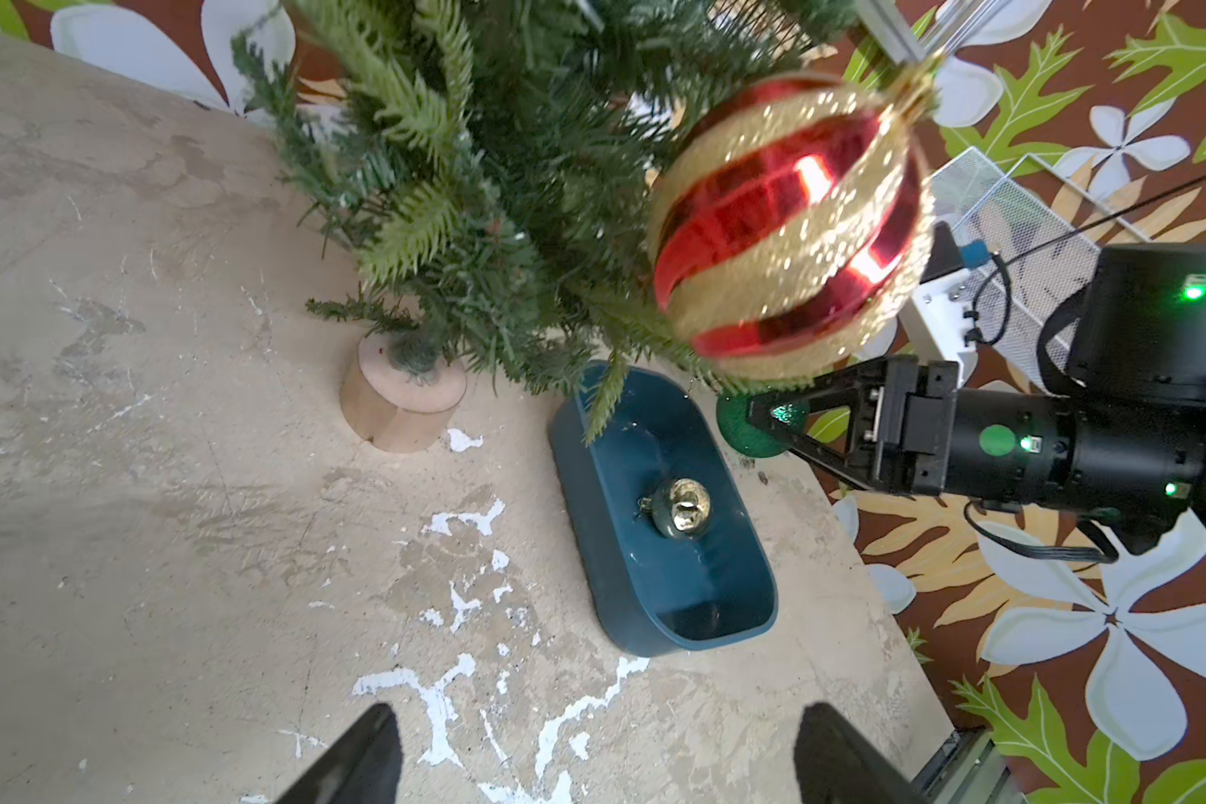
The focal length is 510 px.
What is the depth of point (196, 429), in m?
0.302
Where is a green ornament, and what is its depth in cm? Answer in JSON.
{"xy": [742, 435], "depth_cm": 32.6}
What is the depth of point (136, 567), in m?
0.254
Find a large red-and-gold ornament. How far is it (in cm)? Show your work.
Pixel: (793, 199)
Opposite edges: (649, 227), (930, 224)
Size in pixels = √((930 - 649)² + (227 - 224)²) = 281 px
Real size ≈ 7.1 cm
Depth = focal length · real size / size in pixels = 510 · 7.1 / 281 = 12.9 cm
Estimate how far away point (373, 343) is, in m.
0.347
